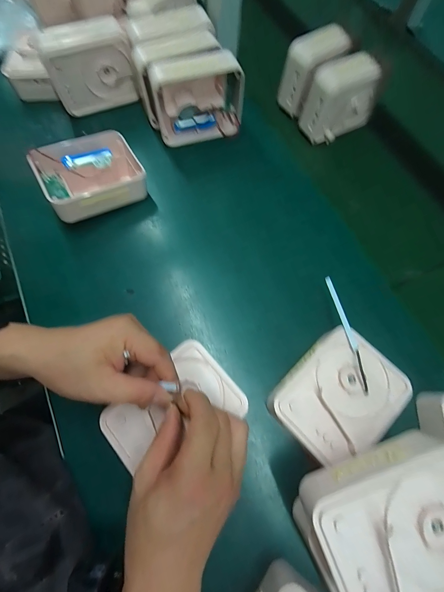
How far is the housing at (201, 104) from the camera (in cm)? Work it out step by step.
Opposite edges: (153, 106), (244, 87)
True size ~ 14.2 cm
Size in the image = sqrt((244 - 153)**2 + (106 - 87)**2) = 93 px
Focal length ~ 270 px
Depth = focal length * true size / size in the image = 270 * 14.2 / 93 = 41.2 cm
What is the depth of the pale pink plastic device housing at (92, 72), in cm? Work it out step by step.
Opposite edges: (76, 21), (100, 112)
True size ~ 14.8 cm
Size in the image = sqrt((100 - 76)**2 + (112 - 21)**2) = 94 px
Depth = focal length * true size / size in the image = 270 * 14.8 / 94 = 42.5 cm
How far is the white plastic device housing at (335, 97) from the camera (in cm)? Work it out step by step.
Opposite edges: (359, 51), (327, 143)
True size ~ 15.7 cm
Size in the image = sqrt((359 - 327)**2 + (143 - 51)**2) = 97 px
Depth = focal length * true size / size in the image = 270 * 15.7 / 97 = 43.7 cm
